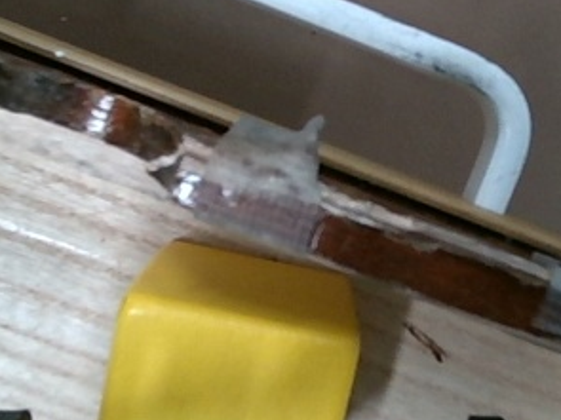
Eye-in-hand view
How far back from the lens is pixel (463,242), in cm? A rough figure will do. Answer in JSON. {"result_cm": 13}
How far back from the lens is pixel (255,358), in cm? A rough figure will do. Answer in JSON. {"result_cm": 15}
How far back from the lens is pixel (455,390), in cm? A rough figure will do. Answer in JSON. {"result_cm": 20}
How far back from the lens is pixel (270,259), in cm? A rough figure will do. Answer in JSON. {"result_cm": 19}
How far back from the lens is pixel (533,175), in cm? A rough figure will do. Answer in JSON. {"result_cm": 30}
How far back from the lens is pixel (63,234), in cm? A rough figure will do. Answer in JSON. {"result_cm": 19}
